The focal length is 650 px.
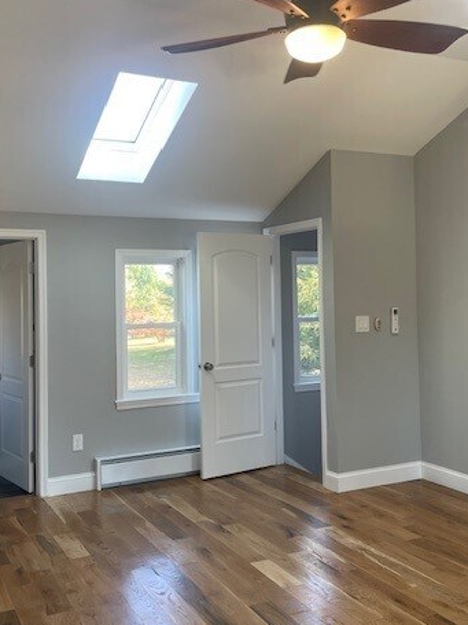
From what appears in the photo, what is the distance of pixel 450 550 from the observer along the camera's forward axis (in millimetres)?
3911

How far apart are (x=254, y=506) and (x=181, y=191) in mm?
2467

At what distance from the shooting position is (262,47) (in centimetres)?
375

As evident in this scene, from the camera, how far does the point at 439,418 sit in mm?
5162

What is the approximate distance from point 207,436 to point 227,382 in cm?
47

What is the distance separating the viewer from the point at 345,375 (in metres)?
5.01

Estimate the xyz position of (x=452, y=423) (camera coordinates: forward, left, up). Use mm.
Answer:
(5055, -1667, -847)

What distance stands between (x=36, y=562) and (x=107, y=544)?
1.48 ft

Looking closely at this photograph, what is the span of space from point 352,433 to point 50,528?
90.3 inches

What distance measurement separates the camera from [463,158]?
15.9ft

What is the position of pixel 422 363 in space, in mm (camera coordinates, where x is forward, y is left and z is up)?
(5305, -1516, -407)

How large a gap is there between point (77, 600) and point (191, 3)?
3055 millimetres

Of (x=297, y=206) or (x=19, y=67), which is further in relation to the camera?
(x=297, y=206)

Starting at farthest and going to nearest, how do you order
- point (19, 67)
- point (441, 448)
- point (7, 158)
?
point (441, 448)
point (7, 158)
point (19, 67)

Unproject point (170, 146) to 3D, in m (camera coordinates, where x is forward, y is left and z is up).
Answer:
(4.59, 0.45, 1.19)

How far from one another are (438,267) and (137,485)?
9.70 feet

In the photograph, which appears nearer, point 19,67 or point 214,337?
point 19,67

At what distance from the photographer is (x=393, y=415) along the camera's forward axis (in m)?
5.23

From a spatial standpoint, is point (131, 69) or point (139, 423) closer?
point (131, 69)

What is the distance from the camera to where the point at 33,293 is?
5075 mm

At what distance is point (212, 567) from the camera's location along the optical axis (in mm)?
3682

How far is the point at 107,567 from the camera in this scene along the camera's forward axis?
3.70 meters

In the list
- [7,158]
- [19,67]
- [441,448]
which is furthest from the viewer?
[441,448]
